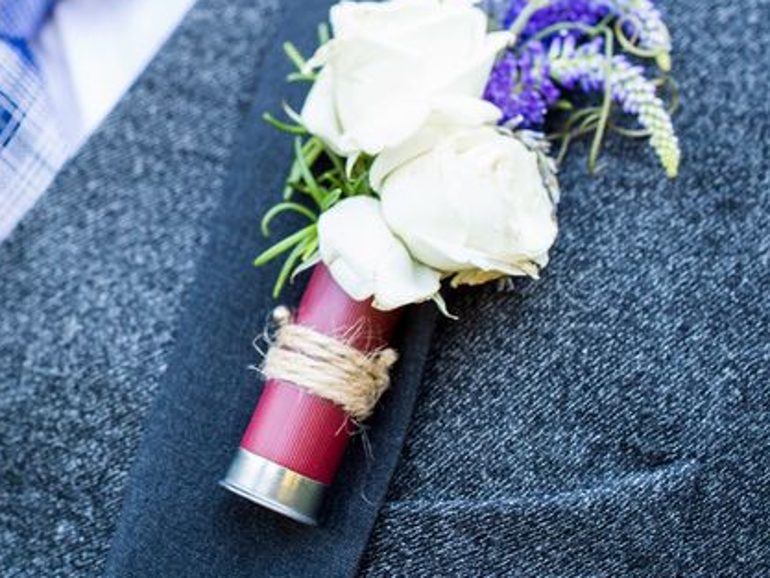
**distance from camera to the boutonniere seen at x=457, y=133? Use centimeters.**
roughly 48.4 cm

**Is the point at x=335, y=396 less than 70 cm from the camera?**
yes

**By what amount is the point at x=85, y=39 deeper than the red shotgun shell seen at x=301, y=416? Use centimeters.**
roughly 9.1 cm

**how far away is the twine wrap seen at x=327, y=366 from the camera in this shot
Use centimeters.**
roughly 48.3 cm

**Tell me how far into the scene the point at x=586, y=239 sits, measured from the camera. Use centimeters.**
roughly 51.5 cm

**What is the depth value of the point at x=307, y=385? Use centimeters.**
roughly 48.3 cm

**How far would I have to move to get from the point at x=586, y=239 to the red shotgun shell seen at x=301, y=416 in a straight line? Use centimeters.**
roughly 7.6 cm

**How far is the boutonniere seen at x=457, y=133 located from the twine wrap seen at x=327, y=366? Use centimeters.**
roughly 5.3 cm

